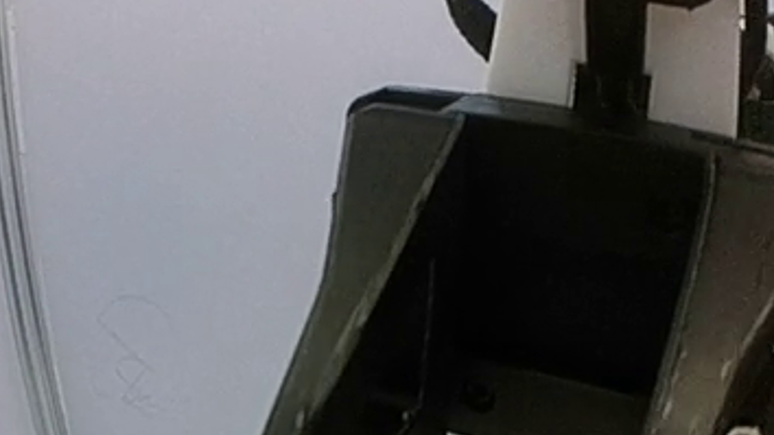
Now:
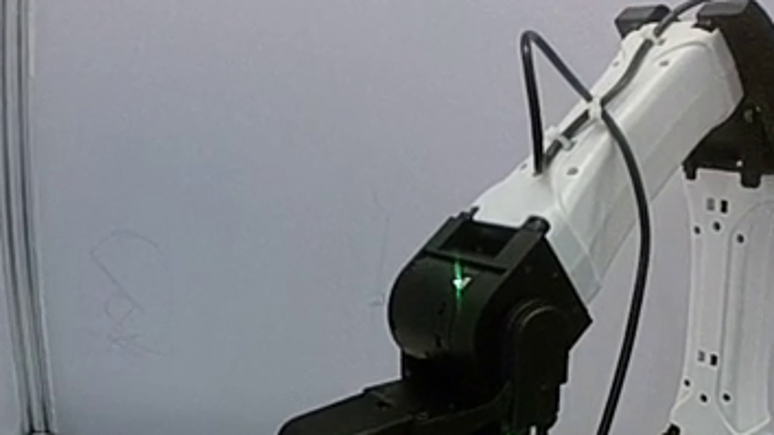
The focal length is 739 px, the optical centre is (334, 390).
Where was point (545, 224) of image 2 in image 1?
moved
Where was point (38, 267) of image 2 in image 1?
[49, 337]
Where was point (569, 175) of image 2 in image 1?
moved
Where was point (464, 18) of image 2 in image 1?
[435, 56]
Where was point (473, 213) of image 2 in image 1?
moved
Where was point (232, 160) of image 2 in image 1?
[224, 219]
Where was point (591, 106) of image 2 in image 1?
moved
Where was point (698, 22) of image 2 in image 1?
moved
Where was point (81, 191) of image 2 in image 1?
[83, 260]
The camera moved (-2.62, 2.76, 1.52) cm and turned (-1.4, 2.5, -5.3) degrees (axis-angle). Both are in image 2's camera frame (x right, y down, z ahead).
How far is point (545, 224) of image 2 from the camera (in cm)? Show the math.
Match in image 1: it moved, so can't triangulate
Depth ≈ 30.6 cm
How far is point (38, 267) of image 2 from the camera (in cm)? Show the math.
Match in image 1: (49, 337)
Lens distortion: too large to triangulate
Depth ≈ 87.3 cm
